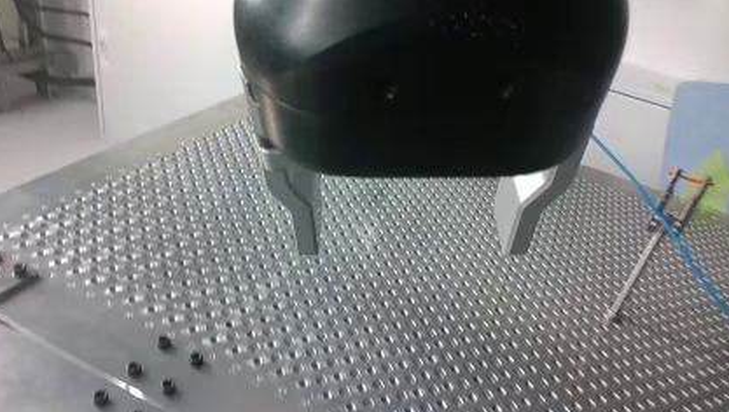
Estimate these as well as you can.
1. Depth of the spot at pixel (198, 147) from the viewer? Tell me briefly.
About 68.7 centimeters.
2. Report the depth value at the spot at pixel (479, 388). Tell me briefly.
Roughly 42.8 centimeters from the viewpoint.
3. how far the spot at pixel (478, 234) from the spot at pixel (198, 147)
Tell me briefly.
Straight line: 37.0 centimeters.
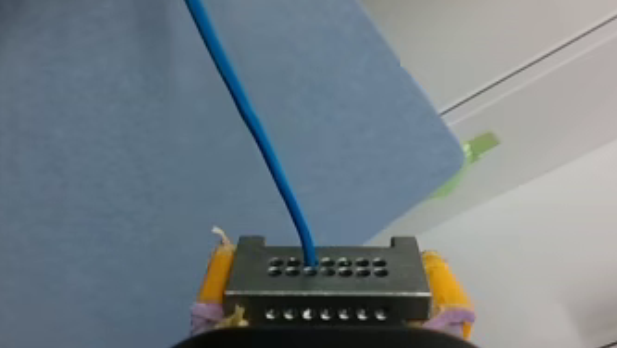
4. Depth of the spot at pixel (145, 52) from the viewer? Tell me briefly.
About 56.3 centimeters.
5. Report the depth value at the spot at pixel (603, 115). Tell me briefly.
Roughly 67.3 centimeters from the viewpoint.
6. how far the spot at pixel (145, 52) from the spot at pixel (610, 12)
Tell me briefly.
Straight line: 49.2 centimeters.
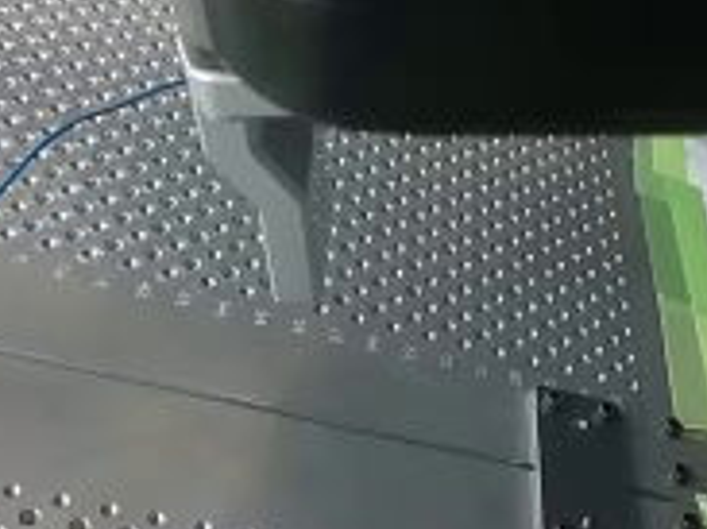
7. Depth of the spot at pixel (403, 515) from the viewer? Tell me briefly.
About 54.9 centimeters.
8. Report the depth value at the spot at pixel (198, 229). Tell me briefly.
Roughly 63.6 centimeters from the viewpoint.
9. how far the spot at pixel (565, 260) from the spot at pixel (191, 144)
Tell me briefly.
Straight line: 23.3 centimeters.
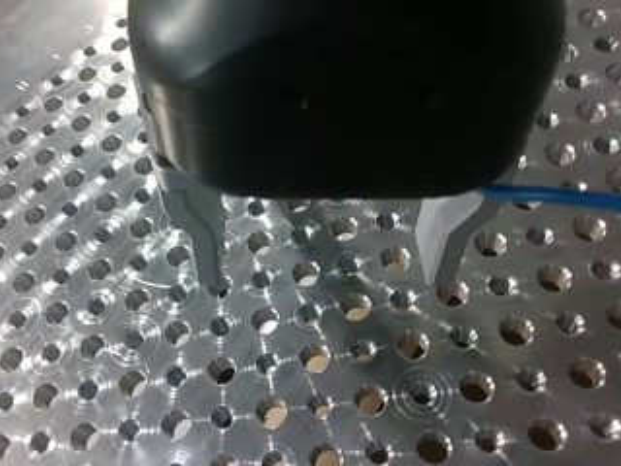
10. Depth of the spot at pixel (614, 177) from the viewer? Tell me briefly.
About 18.9 centimeters.
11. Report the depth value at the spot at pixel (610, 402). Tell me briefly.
Roughly 15.4 centimeters from the viewpoint.
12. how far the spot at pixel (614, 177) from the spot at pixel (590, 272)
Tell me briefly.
Straight line: 3.6 centimeters.
